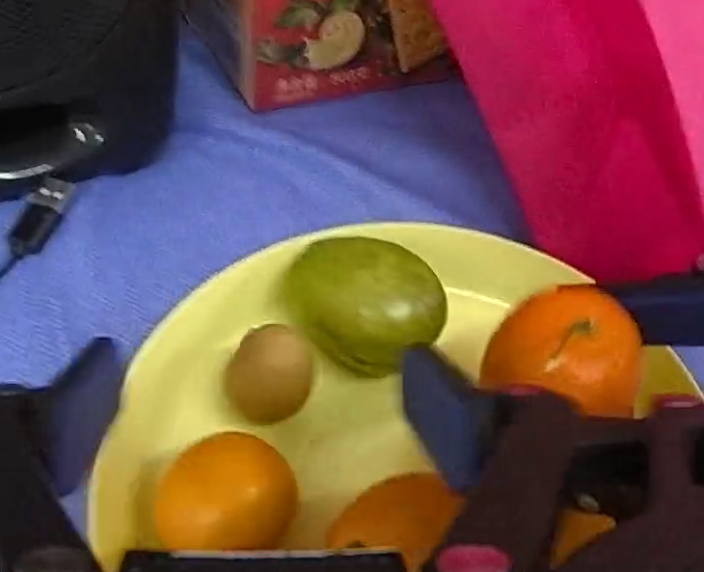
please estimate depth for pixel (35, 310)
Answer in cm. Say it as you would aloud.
Twenty-one centimetres
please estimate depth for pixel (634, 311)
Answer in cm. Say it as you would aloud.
Eighteen centimetres
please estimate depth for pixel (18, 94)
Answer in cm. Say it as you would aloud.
Twenty-one centimetres
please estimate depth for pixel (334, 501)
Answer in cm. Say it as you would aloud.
Nineteen centimetres
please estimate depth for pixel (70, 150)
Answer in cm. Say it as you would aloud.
Twenty-four centimetres
